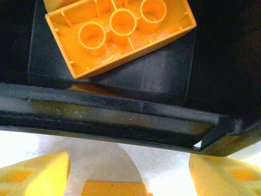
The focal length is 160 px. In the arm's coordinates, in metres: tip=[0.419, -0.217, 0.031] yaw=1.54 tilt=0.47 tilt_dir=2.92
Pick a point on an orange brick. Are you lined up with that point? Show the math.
Orange brick: pixel (113, 189)
Spot straight below the gripper: (127, 153)
Gap right in the picture ≈ -0.009 m
Gap up in the picture ≈ -0.020 m
Picture right, in the arm's axes = (cos(yaw), sin(yaw)) = (cos(1.54), sin(1.54)) = (0.031, 1.000)
Picture up, in the arm's axes = (-sin(yaw), cos(yaw)) = (-1.000, 0.031)
Move = gap right × picture right + gap up × picture up = -0.009 × (0.031, 1.000) + (-0.020) × (-1.000, 0.031) = (0.020, -0.010) m
New position = tip + move = (0.419, -0.217) + (0.020, -0.010) = (0.439, -0.227) m
Length of the move = √(0.020² + (-0.010)²) = 0.022 m
Lined up (within 0.02 m)? 0.022 ≥ 0.02, so no
